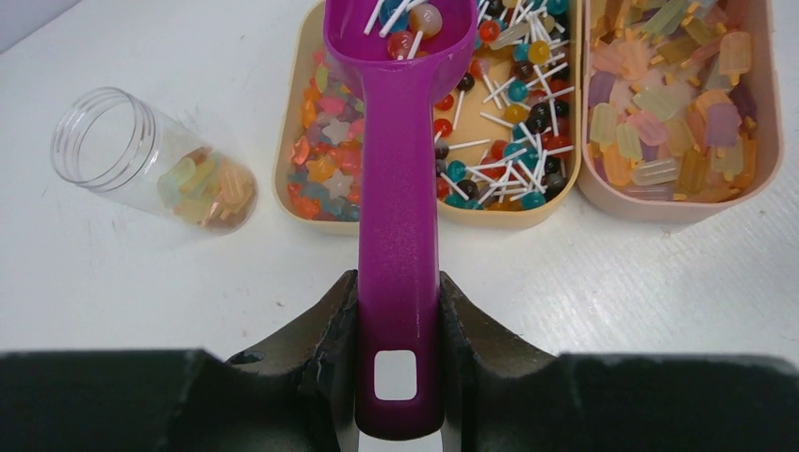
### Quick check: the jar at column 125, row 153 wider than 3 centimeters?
Yes

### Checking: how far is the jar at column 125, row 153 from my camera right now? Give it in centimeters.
Depth: 23.5 centimeters.

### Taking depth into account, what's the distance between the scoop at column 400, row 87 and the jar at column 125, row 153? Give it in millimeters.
Somewhere around 191 millimeters.

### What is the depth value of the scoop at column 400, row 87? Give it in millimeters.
131 millimeters from the camera.

